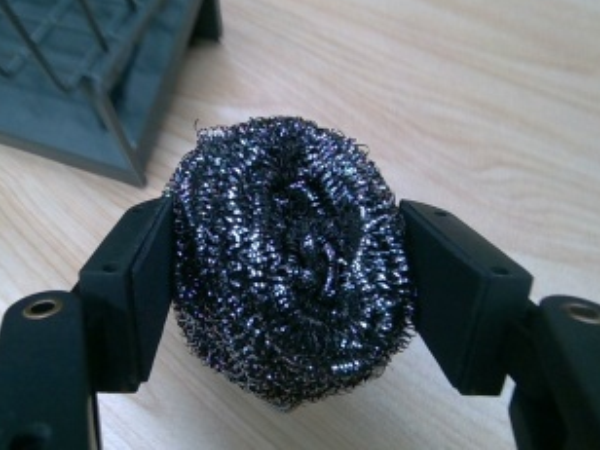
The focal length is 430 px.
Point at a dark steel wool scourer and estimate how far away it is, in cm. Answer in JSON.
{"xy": [295, 299], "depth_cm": 8.3}
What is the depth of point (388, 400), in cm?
14.4
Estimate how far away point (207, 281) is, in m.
0.087
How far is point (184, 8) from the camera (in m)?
0.178
